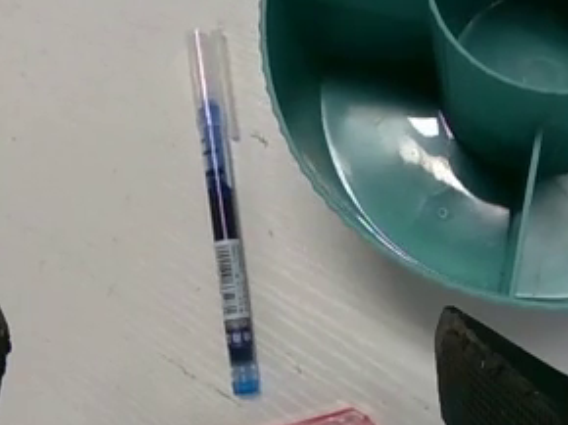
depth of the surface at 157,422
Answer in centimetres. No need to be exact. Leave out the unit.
29
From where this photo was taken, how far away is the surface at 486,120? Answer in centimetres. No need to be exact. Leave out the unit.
20
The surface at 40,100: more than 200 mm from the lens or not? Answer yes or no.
Yes
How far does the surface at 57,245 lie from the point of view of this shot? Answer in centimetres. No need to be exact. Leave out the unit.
31
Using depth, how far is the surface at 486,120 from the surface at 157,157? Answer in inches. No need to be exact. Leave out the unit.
6
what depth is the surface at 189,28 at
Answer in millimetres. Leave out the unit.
310
